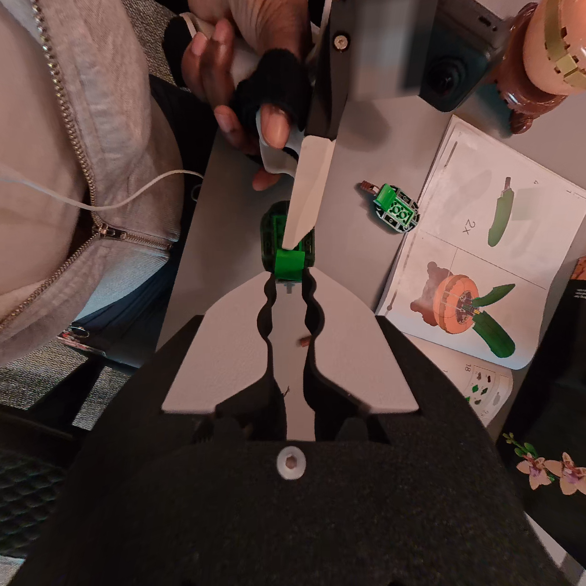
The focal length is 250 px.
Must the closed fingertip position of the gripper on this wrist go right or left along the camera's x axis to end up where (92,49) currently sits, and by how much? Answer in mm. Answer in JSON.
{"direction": "left", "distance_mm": 84}

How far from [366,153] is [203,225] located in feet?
0.50

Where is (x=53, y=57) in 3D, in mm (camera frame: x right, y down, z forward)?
(-95, -93, 97)

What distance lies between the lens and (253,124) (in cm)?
13.9

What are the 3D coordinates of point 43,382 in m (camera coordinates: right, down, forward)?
(-0.866, 0.310, 0.852)

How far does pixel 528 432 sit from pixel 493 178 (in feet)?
0.86

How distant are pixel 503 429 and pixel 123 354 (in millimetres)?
472

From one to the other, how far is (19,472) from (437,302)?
0.44m

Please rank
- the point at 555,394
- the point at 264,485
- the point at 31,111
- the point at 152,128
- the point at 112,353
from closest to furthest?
the point at 264,485 → the point at 31,111 → the point at 152,128 → the point at 555,394 → the point at 112,353

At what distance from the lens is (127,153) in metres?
0.14

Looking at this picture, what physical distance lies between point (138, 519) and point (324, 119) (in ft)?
0.48

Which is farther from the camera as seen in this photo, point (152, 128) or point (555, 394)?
point (555, 394)

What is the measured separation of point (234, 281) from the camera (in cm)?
21.3

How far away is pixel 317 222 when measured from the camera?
0.709 feet

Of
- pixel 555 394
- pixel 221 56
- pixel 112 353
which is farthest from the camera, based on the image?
pixel 112 353

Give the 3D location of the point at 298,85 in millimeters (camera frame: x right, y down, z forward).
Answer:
(2, -99, 117)

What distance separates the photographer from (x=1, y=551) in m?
0.25

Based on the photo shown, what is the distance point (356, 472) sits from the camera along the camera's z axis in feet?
0.16

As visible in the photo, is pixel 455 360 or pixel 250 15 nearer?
pixel 250 15

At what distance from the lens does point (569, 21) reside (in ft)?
0.51

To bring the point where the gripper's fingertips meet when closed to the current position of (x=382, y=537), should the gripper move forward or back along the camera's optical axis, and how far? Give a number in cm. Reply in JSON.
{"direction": "back", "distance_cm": 10.3}

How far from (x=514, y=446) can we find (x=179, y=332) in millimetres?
363

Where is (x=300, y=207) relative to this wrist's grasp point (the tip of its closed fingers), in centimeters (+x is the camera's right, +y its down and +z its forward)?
(0.5, -3.4, -1.6)

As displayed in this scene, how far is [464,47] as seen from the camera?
137 mm

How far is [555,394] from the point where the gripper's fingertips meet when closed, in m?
0.30

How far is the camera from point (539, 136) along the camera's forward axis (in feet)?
0.77

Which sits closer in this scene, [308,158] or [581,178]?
[308,158]
